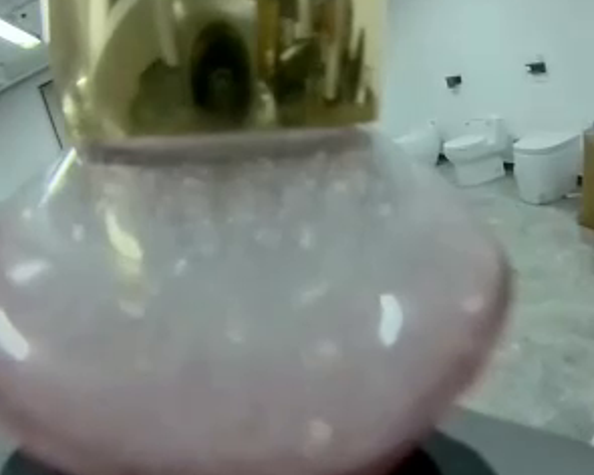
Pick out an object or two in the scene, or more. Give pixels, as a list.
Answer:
- pink bottle (222, 300)

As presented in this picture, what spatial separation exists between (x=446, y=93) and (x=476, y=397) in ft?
12.387

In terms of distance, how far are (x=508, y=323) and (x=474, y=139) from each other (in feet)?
7.537

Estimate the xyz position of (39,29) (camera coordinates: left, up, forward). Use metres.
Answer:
(2.669, 2.275, 2.139)

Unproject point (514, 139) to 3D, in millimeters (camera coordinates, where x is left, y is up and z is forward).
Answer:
(-2415, 1041, 2982)

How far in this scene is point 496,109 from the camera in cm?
303.8

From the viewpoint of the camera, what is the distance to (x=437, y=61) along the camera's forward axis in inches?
137.02

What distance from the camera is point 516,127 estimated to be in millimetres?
2891

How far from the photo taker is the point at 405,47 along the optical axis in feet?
12.633

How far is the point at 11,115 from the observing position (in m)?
2.816

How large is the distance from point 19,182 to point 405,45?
18.828ft

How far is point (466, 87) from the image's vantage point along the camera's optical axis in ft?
10.770

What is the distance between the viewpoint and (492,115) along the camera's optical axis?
311.2cm

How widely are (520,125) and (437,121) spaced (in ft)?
4.160

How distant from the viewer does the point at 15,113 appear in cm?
284.0
